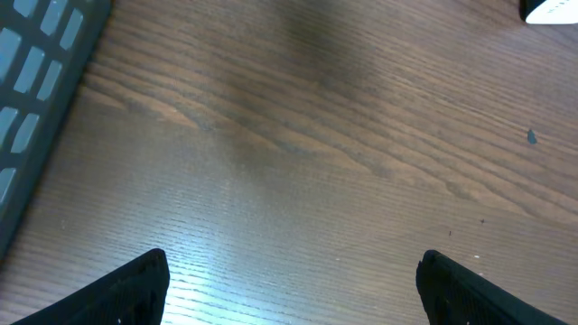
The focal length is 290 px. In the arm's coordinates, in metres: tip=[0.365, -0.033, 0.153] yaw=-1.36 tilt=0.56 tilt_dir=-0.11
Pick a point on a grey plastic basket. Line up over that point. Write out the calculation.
Grey plastic basket: at (51, 28)
Spot straight below the gripper: (254, 214)
Gap right in the picture ~ -0.124 m
Gap up in the picture ~ 0.114 m
Picture right, in the arm's axes = (cos(yaw), sin(yaw)) = (cos(-1.36), sin(-1.36)) = (0.209, -0.978)
Picture up, in the arm's axes = (-sin(yaw), cos(yaw)) = (0.978, 0.209)
Move = gap right * picture right + gap up * picture up = -0.124 * (0.209, -0.978) + 0.114 * (0.978, 0.209) = (0.086, 0.145) m
Target = tip + move = (0.365, -0.033) + (0.086, 0.145) = (0.451, 0.112) m
Length of the move = sqrt(0.086**2 + 0.145**2) = 0.169 m
Lined up to begin with (within 0.02 m)? 0.169 >= 0.02, so no
